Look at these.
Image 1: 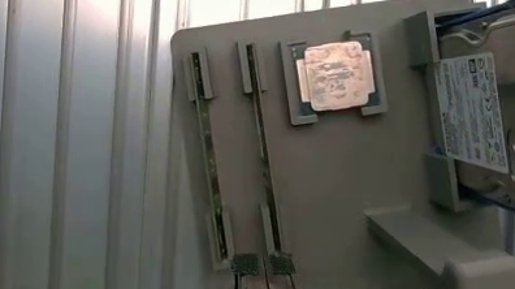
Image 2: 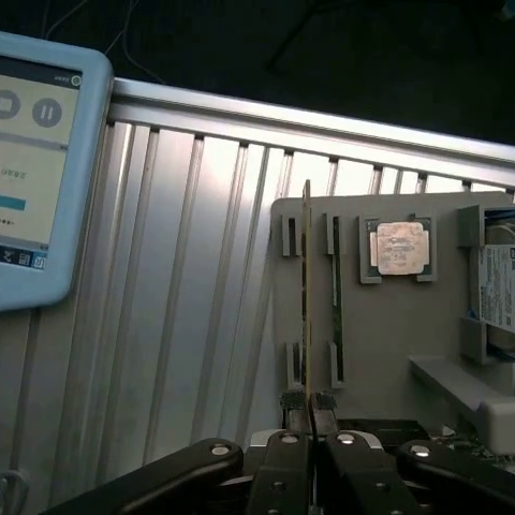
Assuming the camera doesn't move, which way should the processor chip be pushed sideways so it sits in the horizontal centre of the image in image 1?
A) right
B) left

B

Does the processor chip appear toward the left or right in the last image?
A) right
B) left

A

